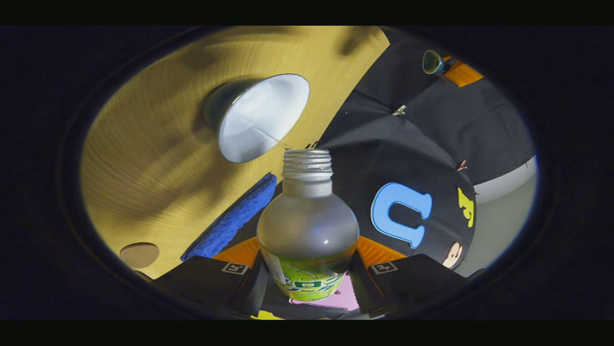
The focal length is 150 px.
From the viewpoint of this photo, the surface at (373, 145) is 21 inches away.
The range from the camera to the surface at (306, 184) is 3 inches.
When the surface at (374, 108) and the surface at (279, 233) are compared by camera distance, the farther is the surface at (374, 108).
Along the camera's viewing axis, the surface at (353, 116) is 22 inches out.
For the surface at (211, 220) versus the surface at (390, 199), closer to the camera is the surface at (211, 220).
